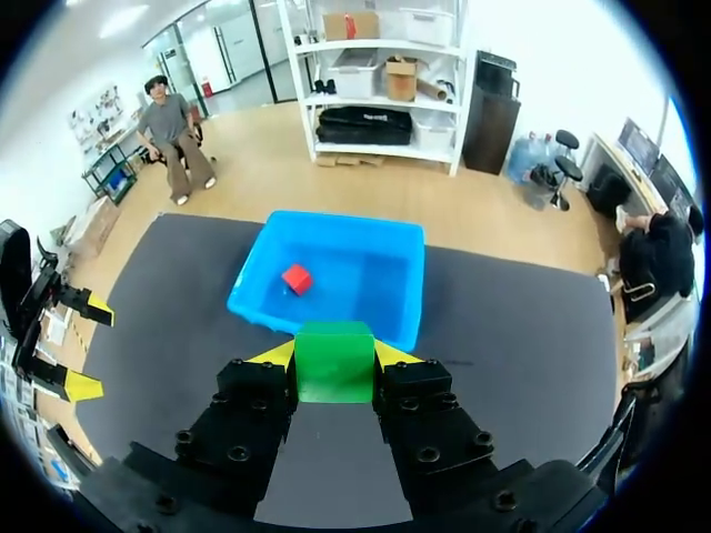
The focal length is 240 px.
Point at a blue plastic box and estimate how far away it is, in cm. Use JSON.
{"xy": [363, 263], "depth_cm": 35.9}
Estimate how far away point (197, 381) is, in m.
0.270
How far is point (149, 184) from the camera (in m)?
2.137
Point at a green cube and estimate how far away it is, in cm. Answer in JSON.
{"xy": [334, 352], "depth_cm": 9.1}
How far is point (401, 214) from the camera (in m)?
1.391
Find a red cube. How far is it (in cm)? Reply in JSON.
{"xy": [297, 278], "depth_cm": 32.3}
